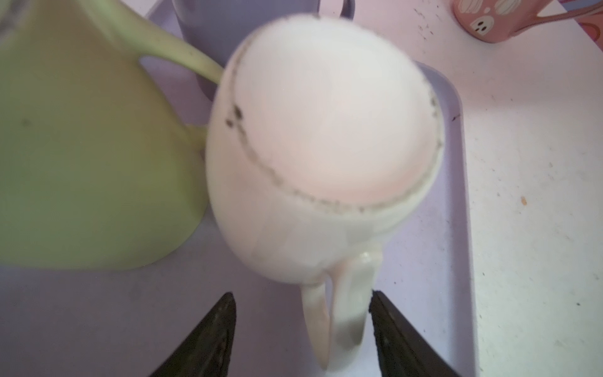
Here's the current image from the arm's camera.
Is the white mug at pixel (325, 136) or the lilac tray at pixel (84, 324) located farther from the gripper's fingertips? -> The lilac tray.
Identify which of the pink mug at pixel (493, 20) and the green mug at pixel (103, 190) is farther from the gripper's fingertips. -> The pink mug.
